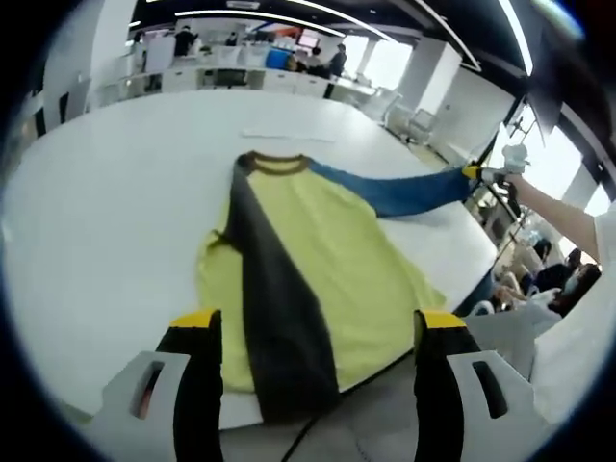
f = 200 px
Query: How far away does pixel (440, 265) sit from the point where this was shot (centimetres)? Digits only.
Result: 37.0
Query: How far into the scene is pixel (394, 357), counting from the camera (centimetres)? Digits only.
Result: 21.7
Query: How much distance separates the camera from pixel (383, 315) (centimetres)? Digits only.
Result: 25.9
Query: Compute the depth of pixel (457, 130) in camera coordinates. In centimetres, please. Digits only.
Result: 352.3
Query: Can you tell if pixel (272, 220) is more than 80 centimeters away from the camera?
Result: no
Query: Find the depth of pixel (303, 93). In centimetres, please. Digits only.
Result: 212.3
